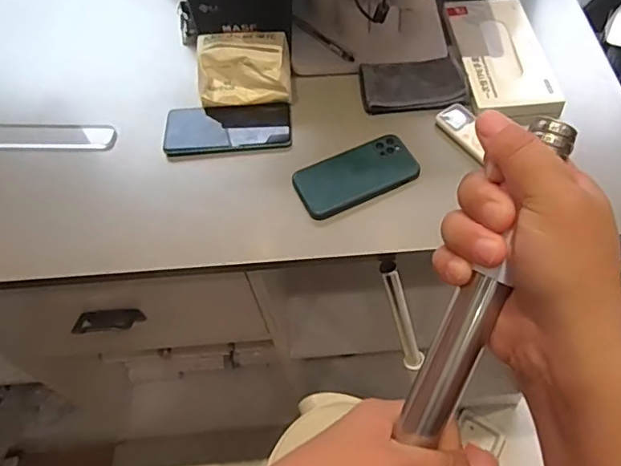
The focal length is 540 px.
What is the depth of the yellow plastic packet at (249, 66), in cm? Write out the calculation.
Edge pixels: (197, 70), (291, 70)
Real size parallel to the image plane ≈ 12.7 cm
Size in the image = 291 - 197 = 94 px
Distance = focal length * real size / size in the image = 540 * 12.7 / 94 = 73.0 cm
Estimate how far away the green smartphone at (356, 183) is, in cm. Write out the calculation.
Edge pixels: (299, 199), (411, 153)
Real size parallel to the image plane ≈ 14.9 cm
Size in the image = sqrt((411 - 299)^2 + (199 - 153)^2) = 121 px
Distance = focal length * real size / size in the image = 540 * 14.9 / 121 = 66.5 cm
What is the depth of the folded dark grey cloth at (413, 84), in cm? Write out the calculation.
Edge pixels: (360, 92), (465, 80)
Real size parallel to the image plane ≈ 14.5 cm
Size in the image = sqrt((465 - 360)^2 + (92 - 80)^2) = 106 px
Distance = focal length * real size / size in the image = 540 * 14.5 / 106 = 73.9 cm
